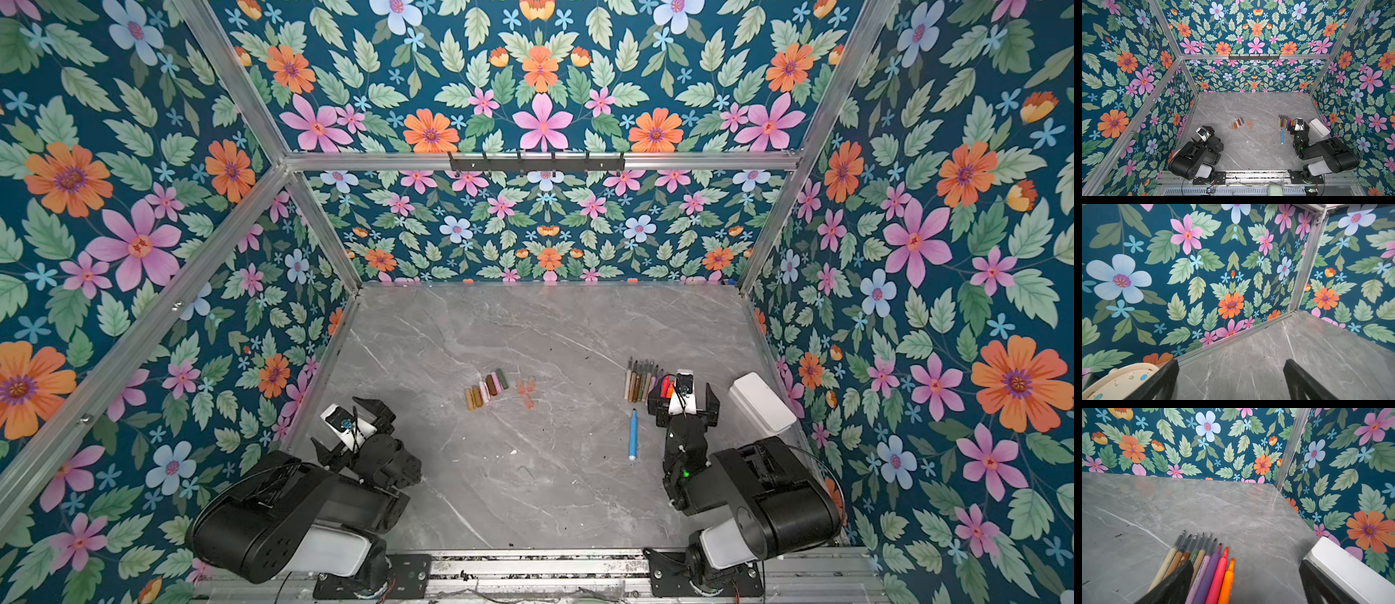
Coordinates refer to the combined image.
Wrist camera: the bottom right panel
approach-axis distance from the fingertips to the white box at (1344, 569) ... 4.9 centimetres
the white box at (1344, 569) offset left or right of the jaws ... right by 16.1 centimetres
